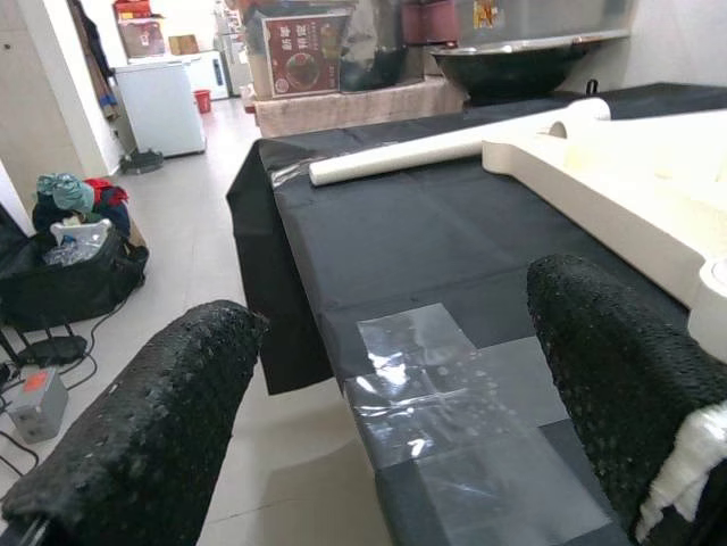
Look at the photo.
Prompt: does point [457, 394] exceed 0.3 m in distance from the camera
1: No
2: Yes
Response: 1

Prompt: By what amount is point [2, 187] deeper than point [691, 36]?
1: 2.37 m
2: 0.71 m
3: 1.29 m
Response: 2

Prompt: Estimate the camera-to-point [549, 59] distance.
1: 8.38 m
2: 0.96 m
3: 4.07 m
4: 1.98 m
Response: 2

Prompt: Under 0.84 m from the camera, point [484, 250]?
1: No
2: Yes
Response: 2

